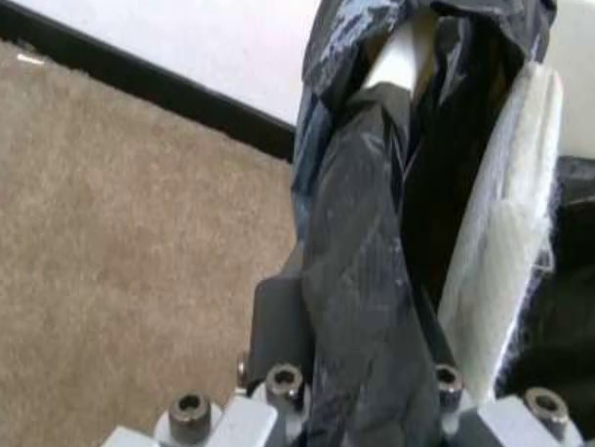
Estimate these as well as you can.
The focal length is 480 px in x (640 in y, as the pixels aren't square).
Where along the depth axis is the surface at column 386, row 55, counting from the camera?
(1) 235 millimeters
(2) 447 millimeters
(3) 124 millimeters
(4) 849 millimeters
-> (3) 124 millimeters
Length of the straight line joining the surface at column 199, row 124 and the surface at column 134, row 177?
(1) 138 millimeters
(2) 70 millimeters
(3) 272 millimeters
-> (1) 138 millimeters
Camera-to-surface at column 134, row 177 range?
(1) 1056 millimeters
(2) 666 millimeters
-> (2) 666 millimeters
